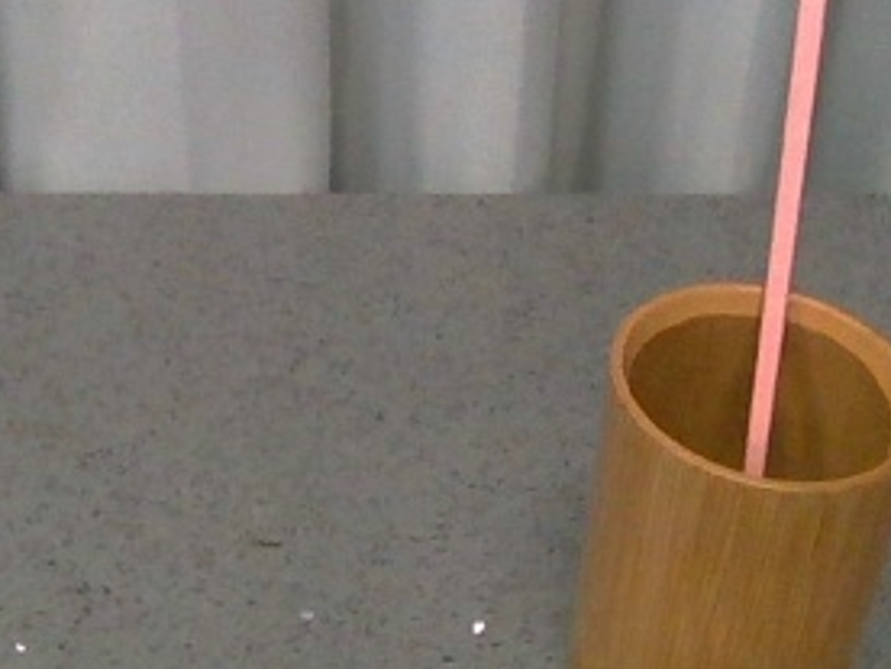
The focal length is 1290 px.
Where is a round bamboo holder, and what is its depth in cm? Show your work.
Location: (744, 586)
Endpoints: (593, 527), (881, 565)
Apparent size = sqrt((881 - 593)**2 + (565 - 527)**2) = 290 px
Physical size ~ 7.4 cm
Depth = focal length * physical size / apparent size = 1290 * 7.4 / 290 = 32.9 cm
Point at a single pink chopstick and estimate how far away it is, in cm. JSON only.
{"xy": [782, 211], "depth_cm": 36.2}
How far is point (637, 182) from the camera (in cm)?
69.9
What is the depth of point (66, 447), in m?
0.498
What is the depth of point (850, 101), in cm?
68.7
